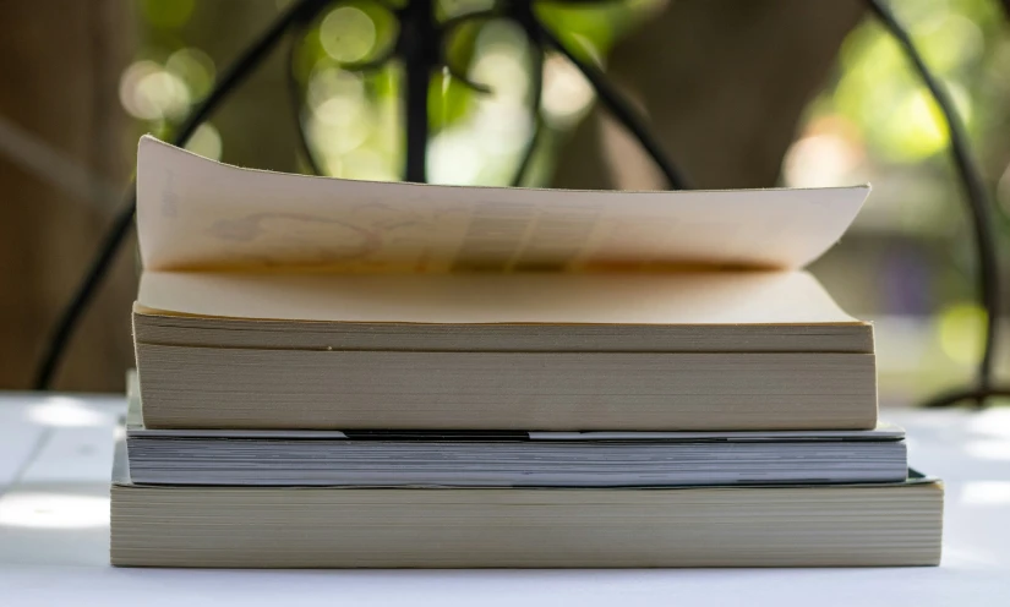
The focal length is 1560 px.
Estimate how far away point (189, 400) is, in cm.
36.0
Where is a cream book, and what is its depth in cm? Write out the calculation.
Location: (489, 302)
Edges: (140, 290), (868, 327)
Apparent size = √((868 − 140)² + (327 − 290)²) = 729 px
Physical size ≈ 17.5 cm
Depth = focal length × physical size / apparent size = 1560 × 17.5 / 729 = 37.4 cm
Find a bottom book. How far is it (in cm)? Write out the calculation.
Location: (522, 525)
Edges: (112, 525), (938, 525)
Apparent size = 938 − 112 = 826 px
Physical size ≈ 19.8 cm
Depth = focal length × physical size / apparent size = 1560 × 19.8 / 826 = 37.4 cm
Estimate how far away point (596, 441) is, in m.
0.370
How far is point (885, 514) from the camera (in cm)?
38.0
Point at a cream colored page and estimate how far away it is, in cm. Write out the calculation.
Location: (465, 225)
Edges: (137, 215), (842, 230)
Apparent size = √((842 − 137)² + (230 − 215)²) = 705 px
Physical size ≈ 17.3 cm
Depth = focal length × physical size / apparent size = 1560 × 17.3 / 705 = 38.3 cm
